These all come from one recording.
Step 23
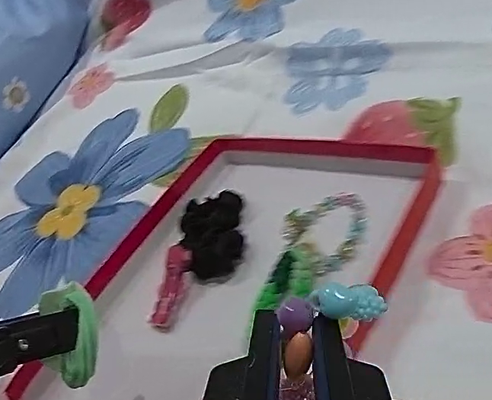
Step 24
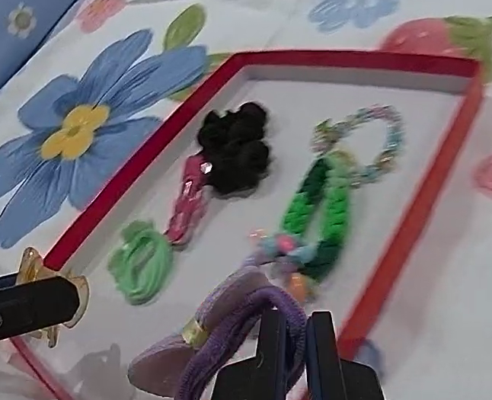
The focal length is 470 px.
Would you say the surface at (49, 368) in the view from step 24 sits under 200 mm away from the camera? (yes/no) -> no
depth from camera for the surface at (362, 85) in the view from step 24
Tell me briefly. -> 324 mm.
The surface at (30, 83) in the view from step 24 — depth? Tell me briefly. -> Close to 558 mm.
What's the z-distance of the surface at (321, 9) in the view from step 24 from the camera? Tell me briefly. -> I'd say 414 mm.
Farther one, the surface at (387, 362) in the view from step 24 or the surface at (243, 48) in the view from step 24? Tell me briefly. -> The surface at (243, 48) in the view from step 24 is more distant.
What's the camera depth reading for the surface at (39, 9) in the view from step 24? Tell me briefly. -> I'd say 603 mm.
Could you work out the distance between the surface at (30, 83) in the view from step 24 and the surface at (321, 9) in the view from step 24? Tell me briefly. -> About 384 mm, straight-line.
